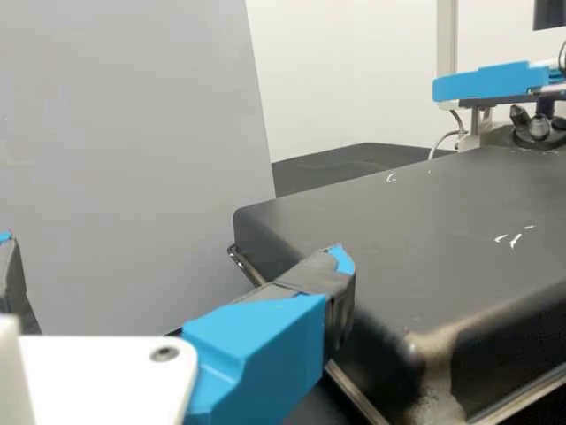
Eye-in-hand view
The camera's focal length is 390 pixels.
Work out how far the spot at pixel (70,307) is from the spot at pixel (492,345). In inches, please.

About 13.6 in

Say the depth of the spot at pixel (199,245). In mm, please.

About 417 mm

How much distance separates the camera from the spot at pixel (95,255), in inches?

About 14.6 in

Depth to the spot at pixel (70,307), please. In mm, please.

About 369 mm

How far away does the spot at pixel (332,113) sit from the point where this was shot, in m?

About 1.255 m

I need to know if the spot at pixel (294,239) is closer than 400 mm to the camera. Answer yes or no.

Yes

